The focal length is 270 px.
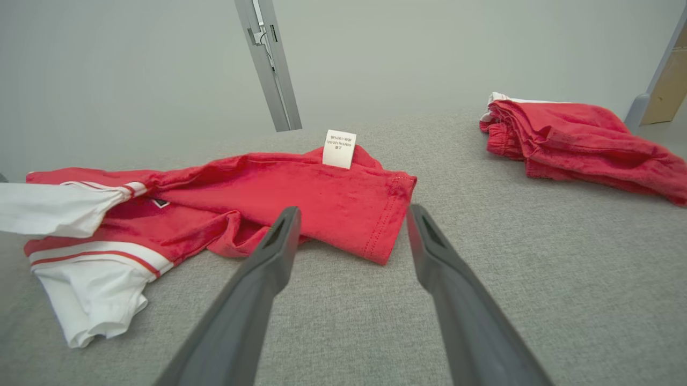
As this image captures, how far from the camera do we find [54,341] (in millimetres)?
179

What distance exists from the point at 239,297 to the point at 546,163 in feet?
0.866

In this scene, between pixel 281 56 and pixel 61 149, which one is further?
pixel 61 149

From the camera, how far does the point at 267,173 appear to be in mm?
258

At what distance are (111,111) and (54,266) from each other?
69.9 cm

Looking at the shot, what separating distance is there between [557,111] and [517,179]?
103mm

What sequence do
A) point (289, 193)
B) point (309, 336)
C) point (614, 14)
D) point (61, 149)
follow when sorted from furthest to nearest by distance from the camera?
point (61, 149) > point (614, 14) > point (289, 193) > point (309, 336)

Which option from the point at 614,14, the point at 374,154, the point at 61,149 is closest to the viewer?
the point at 374,154

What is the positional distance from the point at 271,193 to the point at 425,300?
151 mm

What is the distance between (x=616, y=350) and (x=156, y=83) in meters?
0.907

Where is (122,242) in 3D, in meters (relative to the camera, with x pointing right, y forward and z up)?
(-0.183, 0.214, -0.043)

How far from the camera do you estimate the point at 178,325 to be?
178mm

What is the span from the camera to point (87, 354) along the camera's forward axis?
170 millimetres

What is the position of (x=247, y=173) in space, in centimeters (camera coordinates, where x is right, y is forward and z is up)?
(-9.5, 26.5, 1.7)

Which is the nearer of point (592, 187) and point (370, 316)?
point (370, 316)

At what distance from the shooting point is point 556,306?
159 millimetres

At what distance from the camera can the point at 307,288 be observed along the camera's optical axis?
0.188 metres

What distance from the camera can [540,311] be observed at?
0.158 meters

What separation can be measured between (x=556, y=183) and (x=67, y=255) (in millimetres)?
439

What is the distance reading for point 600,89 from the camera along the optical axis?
682 millimetres

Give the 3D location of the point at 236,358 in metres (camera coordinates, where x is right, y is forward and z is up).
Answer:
(-0.023, 0.057, -0.037)

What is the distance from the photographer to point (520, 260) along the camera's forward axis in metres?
0.185

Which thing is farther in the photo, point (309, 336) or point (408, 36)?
point (408, 36)
